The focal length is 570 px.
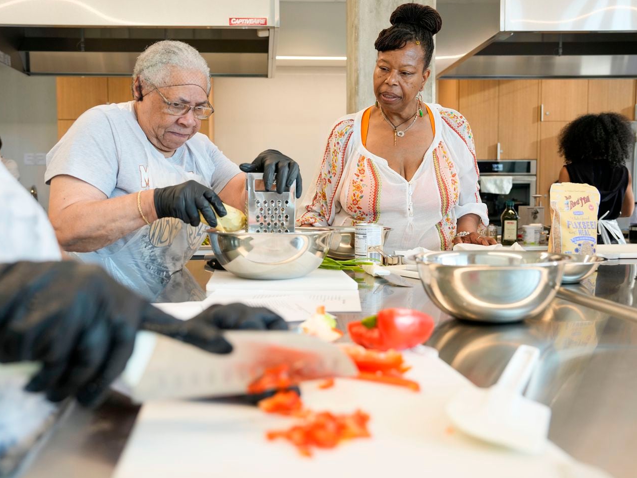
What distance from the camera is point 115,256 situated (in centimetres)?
170

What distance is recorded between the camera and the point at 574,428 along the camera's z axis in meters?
0.54

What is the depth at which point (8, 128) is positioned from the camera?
621cm

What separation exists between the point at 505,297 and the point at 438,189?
4.49ft

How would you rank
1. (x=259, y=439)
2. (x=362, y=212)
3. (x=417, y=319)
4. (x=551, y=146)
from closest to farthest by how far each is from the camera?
(x=259, y=439) < (x=417, y=319) < (x=362, y=212) < (x=551, y=146)

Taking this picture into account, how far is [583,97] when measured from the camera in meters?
5.73

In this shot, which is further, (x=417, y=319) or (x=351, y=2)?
(x=351, y=2)

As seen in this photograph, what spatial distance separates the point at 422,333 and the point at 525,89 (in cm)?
554

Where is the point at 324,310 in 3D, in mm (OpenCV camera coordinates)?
(9, 111, 889)

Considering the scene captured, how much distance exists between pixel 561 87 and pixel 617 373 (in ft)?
18.6

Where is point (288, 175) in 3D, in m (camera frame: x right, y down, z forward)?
(-0.08, -0.17, 1.52)

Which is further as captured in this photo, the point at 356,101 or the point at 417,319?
the point at 356,101

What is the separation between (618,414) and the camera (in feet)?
1.89

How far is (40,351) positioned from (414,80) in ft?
6.54

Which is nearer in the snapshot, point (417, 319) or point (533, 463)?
point (533, 463)

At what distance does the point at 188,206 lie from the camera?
1.33 meters

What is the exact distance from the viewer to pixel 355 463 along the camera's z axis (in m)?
0.45

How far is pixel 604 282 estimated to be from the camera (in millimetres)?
1416

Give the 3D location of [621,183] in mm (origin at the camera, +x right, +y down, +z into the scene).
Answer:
(2201, -401, 4220)

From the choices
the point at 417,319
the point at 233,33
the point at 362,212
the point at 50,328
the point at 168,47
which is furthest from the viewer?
the point at 233,33

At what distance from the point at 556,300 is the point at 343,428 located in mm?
838

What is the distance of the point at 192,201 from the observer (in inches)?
52.4

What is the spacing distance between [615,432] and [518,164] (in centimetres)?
546
